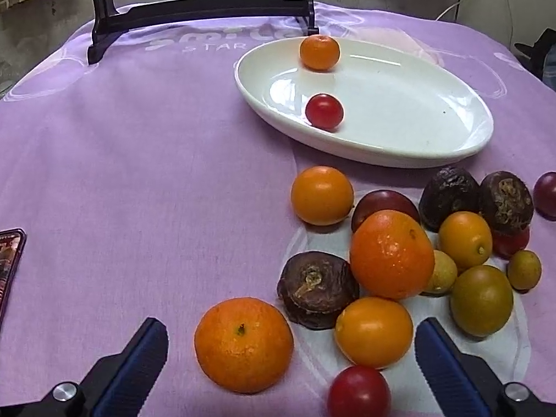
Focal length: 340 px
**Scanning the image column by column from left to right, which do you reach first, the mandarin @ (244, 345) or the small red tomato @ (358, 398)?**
The mandarin.

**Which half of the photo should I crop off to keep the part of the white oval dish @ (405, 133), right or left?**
Left.

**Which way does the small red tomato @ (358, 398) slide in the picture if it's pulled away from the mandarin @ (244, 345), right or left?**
Right.

